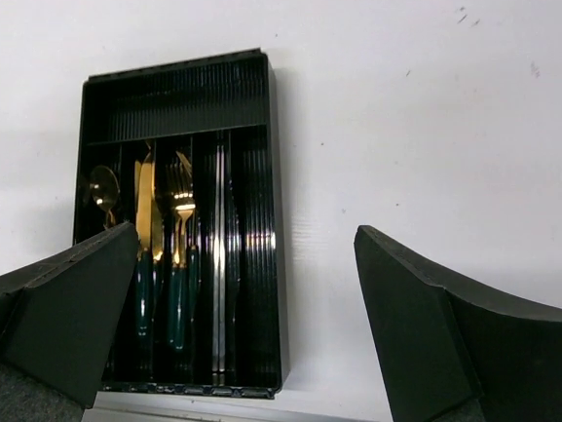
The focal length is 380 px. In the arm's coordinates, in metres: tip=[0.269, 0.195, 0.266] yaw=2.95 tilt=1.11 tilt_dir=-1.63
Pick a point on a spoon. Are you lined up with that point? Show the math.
Spoon: at (104, 182)
Spot straight below the gripper: (320, 256)
Offset right in the image ≈ -0.226 m
Offset up in the image ≈ 0.078 m
Image right, in the arm's axes = (cos(yaw), sin(yaw)) = (cos(2.95), sin(2.95)) = (-0.982, 0.190)
Image up, in the arm's axes = (-sin(yaw), cos(yaw)) = (-0.190, -0.982)
Move = offset right · image right + offset up · image up = -0.226 · (-0.982, 0.190) + 0.078 · (-0.190, -0.982) = (0.207, -0.120) m
New position = tip + move = (0.269, 0.195) + (0.207, -0.120) = (0.476, 0.075) m
Distance to move = √(0.207² + (-0.120)²) = 0.239 m
Lined up (within 0.02 m)? 0.239 ≥ 0.02, so no
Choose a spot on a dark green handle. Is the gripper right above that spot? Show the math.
Dark green handle: at (177, 299)
Spot straight below the gripper: (320, 256)
Offset right in the image ≈ -0.143 m
Offset up in the image ≈ -0.044 m
Image right, in the arm's axes = (cos(yaw), sin(yaw)) = (cos(2.95), sin(2.95)) = (-0.982, 0.190)
Image up, in the arm's axes = (-sin(yaw), cos(yaw)) = (-0.190, -0.982)
Move = offset right · image right + offset up · image up = -0.143 · (-0.982, 0.190) + (-0.044) · (-0.190, -0.982) = (0.149, 0.016) m
New position = tip + move = (0.269, 0.195) + (0.149, 0.016) = (0.418, 0.211) m
Distance to move = √(0.149² + 0.016²) = 0.150 m
Lined up (within 0.02 m)? 0.150 ≥ 0.02, so no
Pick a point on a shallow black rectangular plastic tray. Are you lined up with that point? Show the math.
Shallow black rectangular plastic tray: at (188, 107)
Spot straight below the gripper: (320, 256)
Offset right in the image ≈ -0.146 m
Offset up in the image ≈ 0.172 m
Image right, in the arm's axes = (cos(yaw), sin(yaw)) = (cos(2.95), sin(2.95)) = (-0.982, 0.190)
Image up, in the arm's axes = (-sin(yaw), cos(yaw)) = (-0.190, -0.982)
Move = offset right · image right + offset up · image up = -0.146 · (-0.982, 0.190) + 0.172 · (-0.190, -0.982) = (0.111, -0.197) m
New position = tip + move = (0.269, 0.195) + (0.111, -0.197) = (0.380, -0.002) m
Distance to move = √(0.111² + (-0.197)²) = 0.226 m
Lined up (within 0.02 m)? 0.226 ≥ 0.02, so no
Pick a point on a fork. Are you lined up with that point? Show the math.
Fork: at (179, 171)
Spot straight below the gripper: (320, 256)
Offset right in the image ≈ -0.147 m
Offset up in the image ≈ 0.093 m
Image right, in the arm's axes = (cos(yaw), sin(yaw)) = (cos(2.95), sin(2.95)) = (-0.982, 0.190)
Image up, in the arm's axes = (-sin(yaw), cos(yaw)) = (-0.190, -0.982)
Move = offset right · image right + offset up · image up = -0.147 · (-0.982, 0.190) + 0.093 · (-0.190, -0.982) = (0.127, -0.119) m
New position = tip + move = (0.269, 0.195) + (0.127, -0.119) = (0.396, 0.076) m
Distance to move = √(0.127² + (-0.119)²) = 0.174 m
Lined up (within 0.02 m)? 0.174 ≥ 0.02, so no
